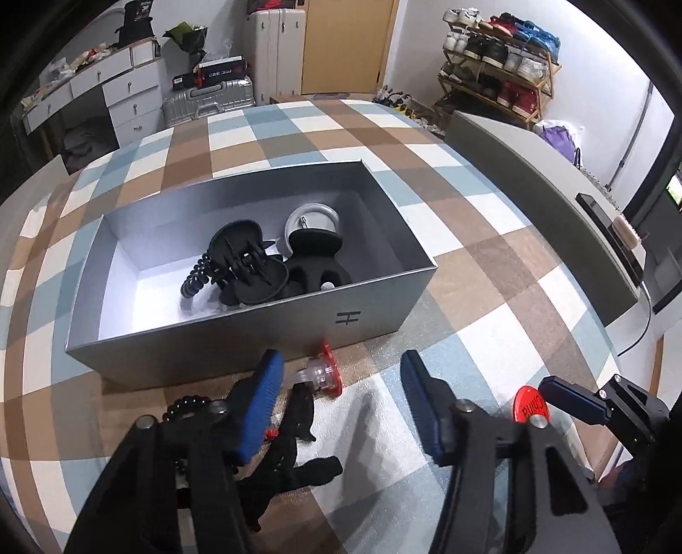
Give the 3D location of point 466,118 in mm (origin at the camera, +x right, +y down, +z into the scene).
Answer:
(215, -298, 341)

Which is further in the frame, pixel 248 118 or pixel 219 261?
pixel 248 118

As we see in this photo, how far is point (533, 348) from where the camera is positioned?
0.550 feet

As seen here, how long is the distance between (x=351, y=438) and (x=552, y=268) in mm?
275

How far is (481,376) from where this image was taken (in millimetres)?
153

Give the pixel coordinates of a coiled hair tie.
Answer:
(194, 279)

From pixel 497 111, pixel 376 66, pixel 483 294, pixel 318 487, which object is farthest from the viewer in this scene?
pixel 376 66

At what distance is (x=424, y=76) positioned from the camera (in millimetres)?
1449

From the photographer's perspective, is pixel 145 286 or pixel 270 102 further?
pixel 270 102

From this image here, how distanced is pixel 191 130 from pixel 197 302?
0.344 meters

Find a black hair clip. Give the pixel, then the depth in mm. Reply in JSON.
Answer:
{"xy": [294, 460], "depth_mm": 106}

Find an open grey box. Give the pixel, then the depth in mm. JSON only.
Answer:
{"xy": [255, 336], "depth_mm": 111}

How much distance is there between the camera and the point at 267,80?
1.077 m

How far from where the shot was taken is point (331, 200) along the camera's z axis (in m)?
0.181

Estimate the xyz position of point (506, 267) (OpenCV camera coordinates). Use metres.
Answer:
(0.155, -0.022, 0.212)

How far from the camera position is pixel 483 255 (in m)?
0.215

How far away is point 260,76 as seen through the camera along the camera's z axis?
1035 mm

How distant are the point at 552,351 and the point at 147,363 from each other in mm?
284

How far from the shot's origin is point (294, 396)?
12.8 cm

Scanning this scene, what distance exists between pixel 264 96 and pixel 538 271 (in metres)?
1.580
